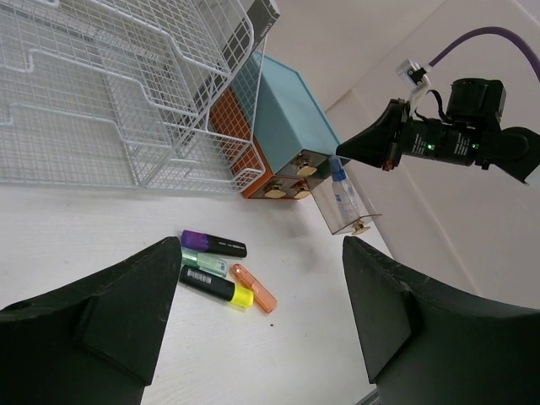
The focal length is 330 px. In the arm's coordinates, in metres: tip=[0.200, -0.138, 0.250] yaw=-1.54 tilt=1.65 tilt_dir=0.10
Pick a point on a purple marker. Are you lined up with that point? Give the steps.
Purple marker: pixel (201, 242)
Going straight down, the gripper lands at: (81, 383)
Error right in the image ≈ 0.078 m
Error up in the image ≈ 0.187 m
Image right, in the arm's axes = (cos(yaw), sin(yaw)) = (cos(-1.54), sin(-1.54)) = (0.031, -1.000)
Image up, in the arm's axes = (-sin(yaw), cos(yaw)) = (1.000, 0.031)
Move = error right · image right + error up · image up = 0.078 · (0.031, -1.000) + 0.187 · (1.000, 0.031) = (0.189, -0.072) m
Target = tip + move = (0.200, -0.138) + (0.189, -0.072) = (0.389, -0.210) m
Distance to move = √(0.189² + (-0.072)²) = 0.202 m
Lined up (within 0.02 m)? 0.202 ≥ 0.02, so no
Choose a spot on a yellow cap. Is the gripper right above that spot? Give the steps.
Yellow cap: pixel (242, 299)
Going straight down, the gripper lands at: (81, 383)
Error right in the image ≈ 0.153 m
Error up in the image ≈ 0.131 m
Image right, in the arm's axes = (cos(yaw), sin(yaw)) = (cos(-1.54), sin(-1.54)) = (0.031, -1.000)
Image up, in the arm's axes = (-sin(yaw), cos(yaw)) = (1.000, 0.031)
Move = error right · image right + error up · image up = 0.153 · (0.031, -1.000) + 0.131 · (1.000, 0.031) = (0.136, -0.149) m
Target = tip + move = (0.200, -0.138) + (0.136, -0.149) = (0.336, -0.287) m
Distance to move = √(0.136² + (-0.149)²) = 0.202 m
Lined up (within 0.02 m)? 0.202 ≥ 0.02, so no
